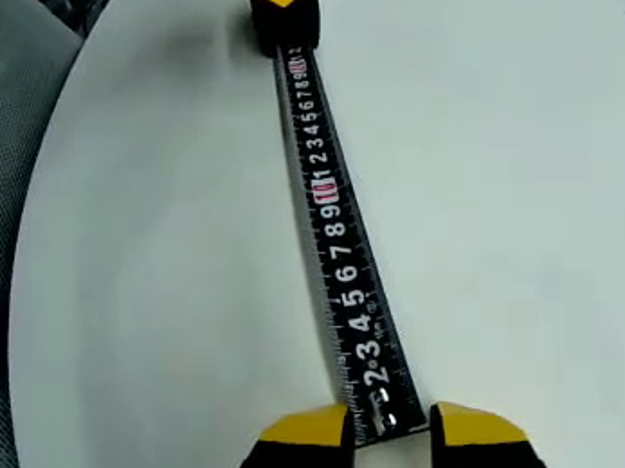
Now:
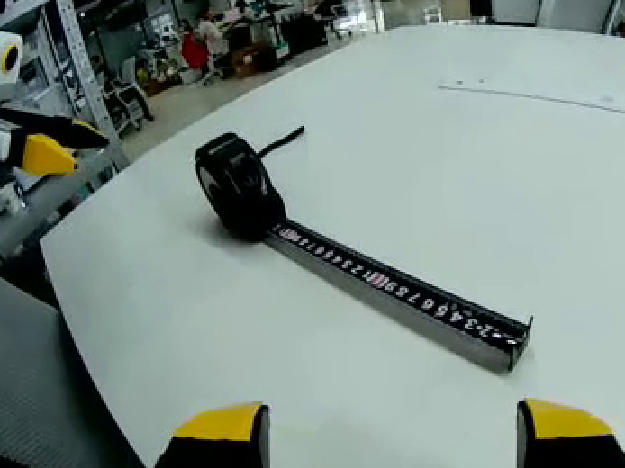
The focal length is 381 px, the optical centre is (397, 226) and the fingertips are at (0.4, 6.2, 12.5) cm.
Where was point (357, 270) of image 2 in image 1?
[316, 160]
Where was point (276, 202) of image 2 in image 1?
[311, 15]
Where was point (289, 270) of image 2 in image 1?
[262, 111]
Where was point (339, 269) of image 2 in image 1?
[294, 144]
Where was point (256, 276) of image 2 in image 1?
[236, 103]
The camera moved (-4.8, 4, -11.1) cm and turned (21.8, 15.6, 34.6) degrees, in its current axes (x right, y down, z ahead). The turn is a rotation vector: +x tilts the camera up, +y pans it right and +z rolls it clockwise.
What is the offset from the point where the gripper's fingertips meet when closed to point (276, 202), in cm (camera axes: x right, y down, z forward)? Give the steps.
Match in image 1: (311, 15)
Lens distortion: too large to triangulate
Depth ≈ 31.8 cm
Right of the camera ≈ -10.5 cm
Down from the camera ≈ -2.1 cm
From the fingertips = (right, down, depth) − fingertips = (-10.5, -2.1, 31.8) − (0.4, 6.2, 12.5) = (-10.9, -8.3, 19.3) cm
If I closed now, would that point be between the fingertips? no
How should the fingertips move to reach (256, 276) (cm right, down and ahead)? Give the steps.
Match in image 1: (236, 103)
Lens distortion: too large to triangulate
Depth ≈ 28.3 cm
Right of the camera ≈ -11.0 cm
Down from the camera ≈ 3.9 cm
From the fingertips = (right, down, depth) − fingertips = (-11.0, 3.9, 28.3) − (0.4, 6.2, 12.5) = (-11.4, -2.3, 15.8) cm
If I closed now, would that point be between the fingertips? no
